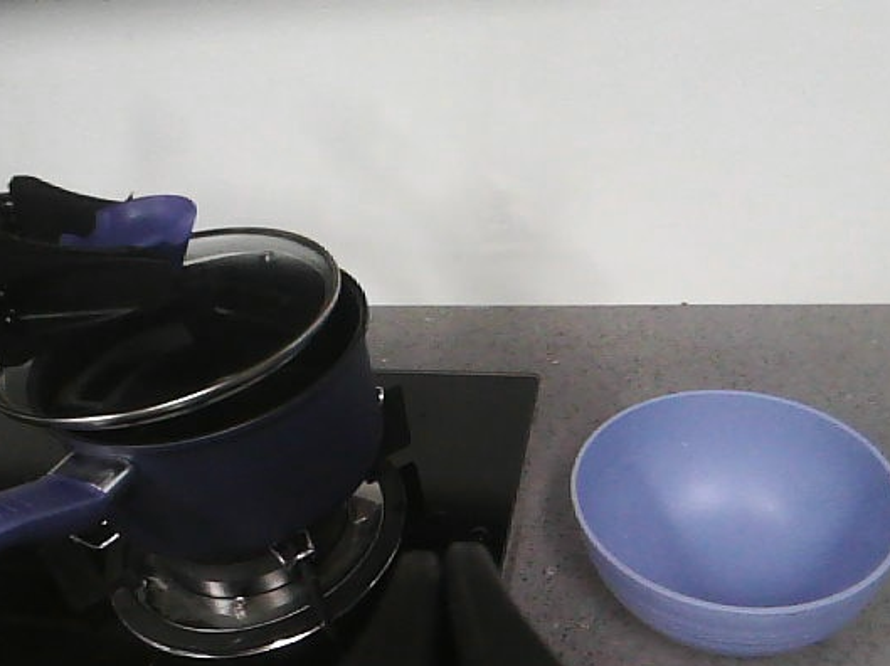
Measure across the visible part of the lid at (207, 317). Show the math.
Physical size ≈ 16.1 cm
Endpoints: (25, 420), (325, 252)
Apparent size = √((325 − 25)² + (420 − 252)²) = 344 px
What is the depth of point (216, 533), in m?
0.390
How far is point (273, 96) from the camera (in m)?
0.603
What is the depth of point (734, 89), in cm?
54.8
